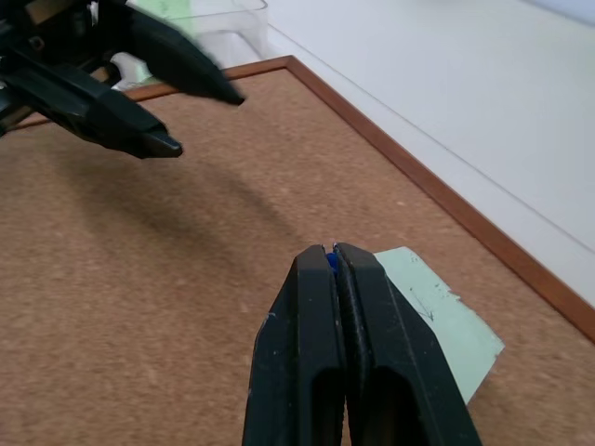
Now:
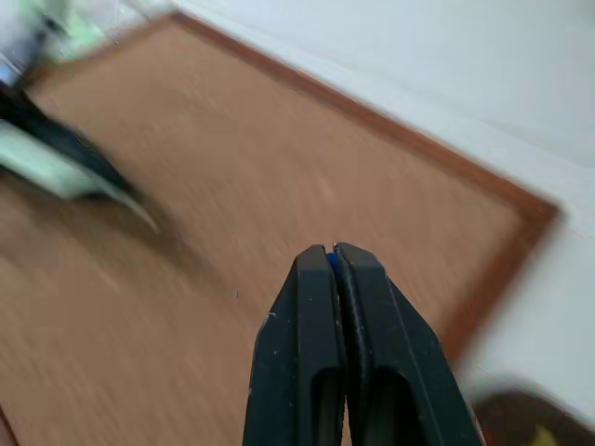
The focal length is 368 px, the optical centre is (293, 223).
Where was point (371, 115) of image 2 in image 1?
[488, 223]
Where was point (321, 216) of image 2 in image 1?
hidden
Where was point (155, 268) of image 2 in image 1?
[198, 347]
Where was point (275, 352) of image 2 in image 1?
on the gripper
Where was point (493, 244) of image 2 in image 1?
out of view
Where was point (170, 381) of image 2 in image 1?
out of view
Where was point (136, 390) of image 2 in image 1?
out of view
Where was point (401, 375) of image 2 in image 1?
on the gripper
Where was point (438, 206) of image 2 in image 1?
[569, 372]
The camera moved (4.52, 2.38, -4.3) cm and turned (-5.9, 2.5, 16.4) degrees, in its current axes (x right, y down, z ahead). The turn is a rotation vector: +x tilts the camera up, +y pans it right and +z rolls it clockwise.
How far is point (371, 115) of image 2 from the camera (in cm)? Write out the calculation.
Match in image 1: (488, 223)
Lens distortion: small
Corrected for the turn = (488, 223) rotated by (5.9, -2.5, -16.4) degrees = (457, 133)
Shift in x = 457 − 371 = 86 px
Pixels from centre = 457 − 293 = 164 px
Depth = (focal length × move right − pixels from centre × move ahead) / shift = (368 × 4.52 − 164 × (-4.3)) / 86 = (1663.36 − (-705.2)) / 86 = 2368.56 / 86 = 27.5 cm
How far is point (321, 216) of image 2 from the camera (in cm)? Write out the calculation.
Match in image 1: hidden, so can't triangulate
Depth ≈ 22.5 cm
